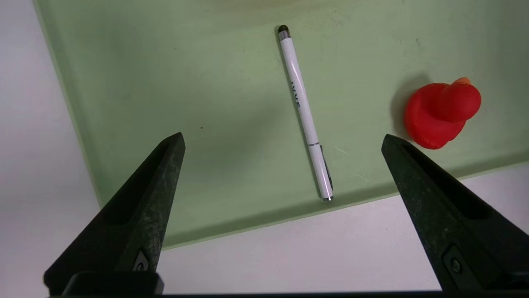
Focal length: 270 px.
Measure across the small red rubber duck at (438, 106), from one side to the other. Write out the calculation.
Real span ≈ 4.3 cm
Opposite edges: (422, 87), (459, 131)
Span in the image = √((459 − 422)² + (131 − 87)²) = 57 px
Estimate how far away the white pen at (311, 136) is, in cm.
20.7
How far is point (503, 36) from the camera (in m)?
0.210
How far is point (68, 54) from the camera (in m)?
0.200
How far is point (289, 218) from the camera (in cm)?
21.6
